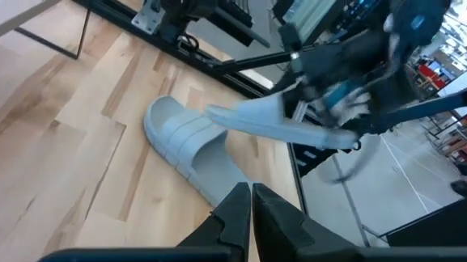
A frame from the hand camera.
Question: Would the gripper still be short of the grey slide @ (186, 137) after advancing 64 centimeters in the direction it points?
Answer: no

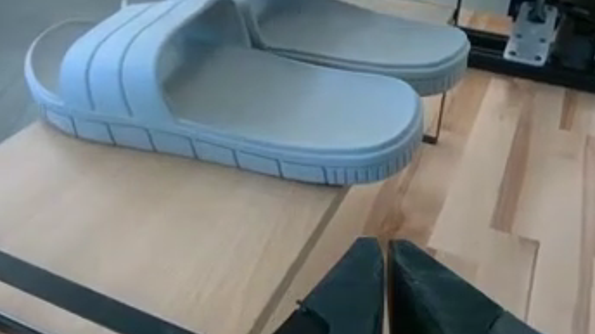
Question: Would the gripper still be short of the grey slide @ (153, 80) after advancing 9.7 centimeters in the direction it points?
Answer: yes

